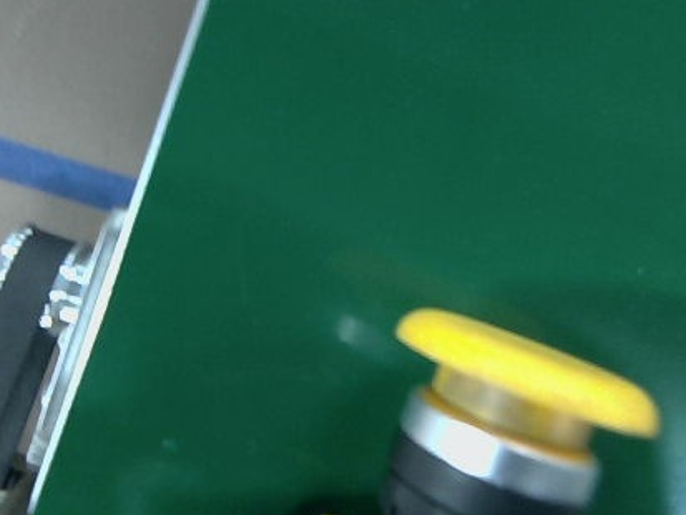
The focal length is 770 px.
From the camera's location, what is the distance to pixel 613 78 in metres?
0.134

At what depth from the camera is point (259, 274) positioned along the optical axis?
0.134m

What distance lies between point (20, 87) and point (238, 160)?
0.094 metres

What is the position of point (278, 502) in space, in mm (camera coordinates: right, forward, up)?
(-12, 139, -44)

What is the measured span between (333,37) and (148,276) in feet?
0.171

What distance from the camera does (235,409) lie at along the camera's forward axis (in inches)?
5.37

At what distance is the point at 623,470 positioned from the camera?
0.142m

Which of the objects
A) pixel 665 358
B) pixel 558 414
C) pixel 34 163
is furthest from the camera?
pixel 34 163

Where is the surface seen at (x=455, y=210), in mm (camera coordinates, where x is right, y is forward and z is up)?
(20, 135, 8)

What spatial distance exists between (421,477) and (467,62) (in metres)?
0.069

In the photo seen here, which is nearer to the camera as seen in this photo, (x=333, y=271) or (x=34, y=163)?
(x=333, y=271)

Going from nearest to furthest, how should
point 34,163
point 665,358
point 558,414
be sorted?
point 558,414 < point 665,358 < point 34,163

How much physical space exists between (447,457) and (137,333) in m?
0.057

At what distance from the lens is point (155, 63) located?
196 millimetres

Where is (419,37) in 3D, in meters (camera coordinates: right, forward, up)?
(0.013, 0.131, 0.038)

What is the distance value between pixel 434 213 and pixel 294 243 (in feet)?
0.082

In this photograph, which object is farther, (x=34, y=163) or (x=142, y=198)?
(x=34, y=163)

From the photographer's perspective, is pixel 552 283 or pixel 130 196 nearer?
pixel 552 283

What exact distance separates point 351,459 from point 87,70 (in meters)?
0.122

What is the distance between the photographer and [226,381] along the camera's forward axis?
0.136 meters

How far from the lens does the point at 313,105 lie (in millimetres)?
132

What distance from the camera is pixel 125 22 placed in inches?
7.66

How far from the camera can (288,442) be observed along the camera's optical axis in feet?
0.451
